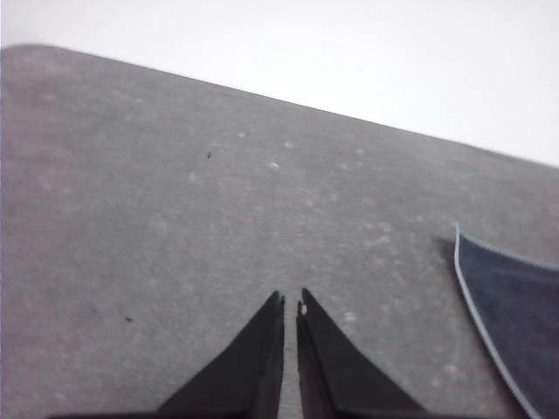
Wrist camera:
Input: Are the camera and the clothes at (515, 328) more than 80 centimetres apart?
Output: No.
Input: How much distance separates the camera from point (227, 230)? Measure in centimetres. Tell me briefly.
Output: The depth of point (227, 230) is 35.3 centimetres.
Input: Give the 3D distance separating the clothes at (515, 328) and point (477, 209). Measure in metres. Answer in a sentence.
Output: In the real scene, the clothes at (515, 328) and point (477, 209) are separated by 0.225 metres, point to point.
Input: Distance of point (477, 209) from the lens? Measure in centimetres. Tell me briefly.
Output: Along the camera's viewing axis, point (477, 209) is 52.7 centimetres out.
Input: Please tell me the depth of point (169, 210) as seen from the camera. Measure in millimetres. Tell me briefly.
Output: The camera is separated from point (169, 210) by 356 millimetres.
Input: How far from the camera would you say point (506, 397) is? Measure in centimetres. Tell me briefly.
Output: Looking through the camera, point (506, 397) is about 27.0 centimetres away.
